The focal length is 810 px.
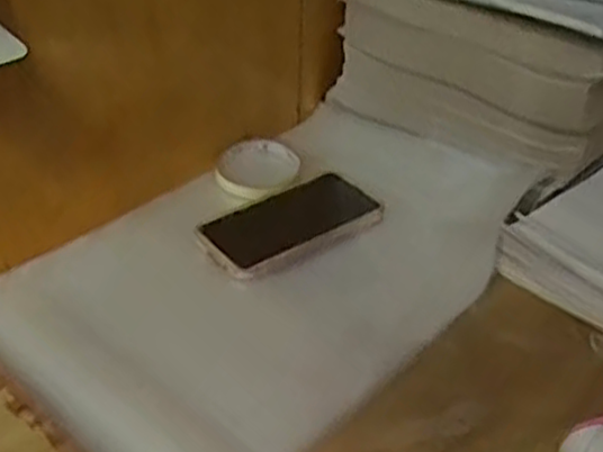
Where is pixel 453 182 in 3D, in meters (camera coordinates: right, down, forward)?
(0.139, -0.039, 0.742)

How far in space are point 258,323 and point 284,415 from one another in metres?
0.082

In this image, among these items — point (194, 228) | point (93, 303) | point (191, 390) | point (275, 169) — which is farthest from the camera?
point (275, 169)

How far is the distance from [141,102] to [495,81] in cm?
30.6

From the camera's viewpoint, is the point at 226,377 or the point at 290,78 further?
the point at 290,78

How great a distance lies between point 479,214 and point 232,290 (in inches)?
9.34

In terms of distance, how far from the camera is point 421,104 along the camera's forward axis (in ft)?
2.544

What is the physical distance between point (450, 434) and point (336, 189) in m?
0.271

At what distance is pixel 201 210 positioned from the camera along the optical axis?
0.719 m

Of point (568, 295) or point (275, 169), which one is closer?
point (568, 295)

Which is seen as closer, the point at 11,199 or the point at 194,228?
the point at 11,199

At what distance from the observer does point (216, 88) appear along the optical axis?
74.6 cm

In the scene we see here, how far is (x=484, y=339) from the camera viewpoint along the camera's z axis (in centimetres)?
60.1

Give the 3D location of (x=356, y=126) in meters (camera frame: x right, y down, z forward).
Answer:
(0.054, -0.098, 0.803)

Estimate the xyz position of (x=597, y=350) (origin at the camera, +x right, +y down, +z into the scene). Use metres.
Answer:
(0.220, 0.092, 0.606)

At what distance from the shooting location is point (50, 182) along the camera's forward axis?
64.2 centimetres

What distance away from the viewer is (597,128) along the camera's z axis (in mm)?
707

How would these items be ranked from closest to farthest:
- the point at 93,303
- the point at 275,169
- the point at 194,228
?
1. the point at 93,303
2. the point at 194,228
3. the point at 275,169

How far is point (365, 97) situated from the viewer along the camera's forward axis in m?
0.816

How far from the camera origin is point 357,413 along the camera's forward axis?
54.5cm

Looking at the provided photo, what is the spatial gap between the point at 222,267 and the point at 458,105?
0.271 m

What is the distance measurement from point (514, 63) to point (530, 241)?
0.156 metres

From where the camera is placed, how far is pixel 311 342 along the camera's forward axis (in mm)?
602
